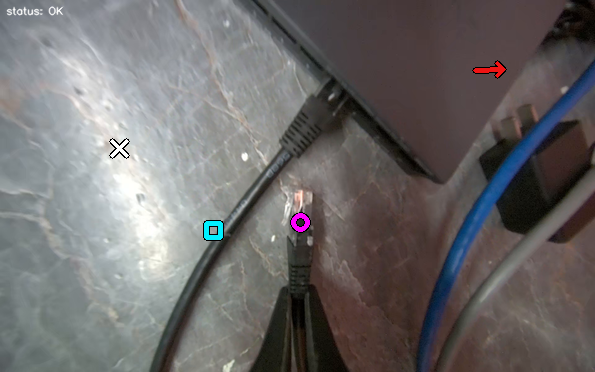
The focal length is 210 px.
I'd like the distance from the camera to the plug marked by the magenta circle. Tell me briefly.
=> It's about 8.2 centimeters away.
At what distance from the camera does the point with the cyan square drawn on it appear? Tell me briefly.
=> Maybe 9.5 centimeters.
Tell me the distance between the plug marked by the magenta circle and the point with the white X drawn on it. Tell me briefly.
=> ~7.9 centimeters
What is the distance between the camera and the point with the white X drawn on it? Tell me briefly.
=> That's 8.6 centimeters.
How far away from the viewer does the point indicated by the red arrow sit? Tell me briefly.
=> Roughly 9.1 centimeters from the viewpoint.
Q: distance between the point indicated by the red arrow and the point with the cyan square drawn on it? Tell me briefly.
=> I'd say 14.4 centimeters.
